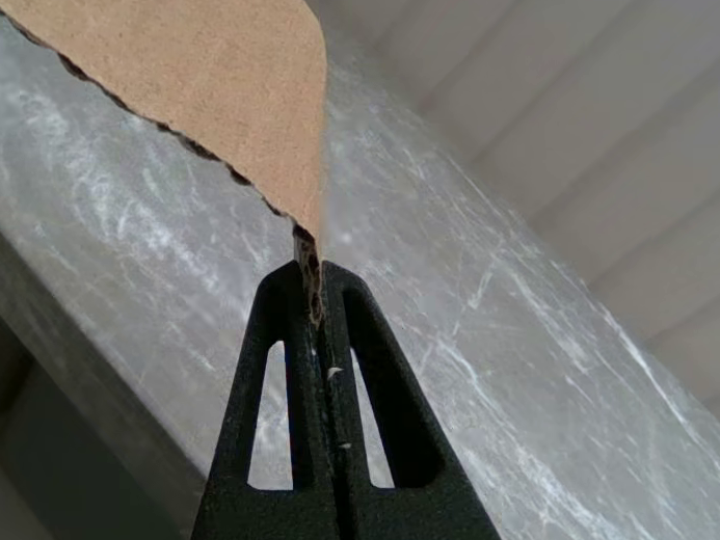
### Depth estimate for the point at (79, 354), please. Tell me briefly.
Somewhere near 25.0 cm.

### Depth estimate for the point at (342, 221), please. Tell me briefly.
Somewhere near 43.6 cm.

### Depth estimate for the point at (665, 352), please. Tell me briefly.
Somewhere near 65.9 cm.

### Depth estimate for the point at (52, 110), please. Tell me briefly.
Somewhere near 31.3 cm.

### Depth estimate for the point at (708, 457), please. Tell me briefly.
Somewhere near 58.4 cm.

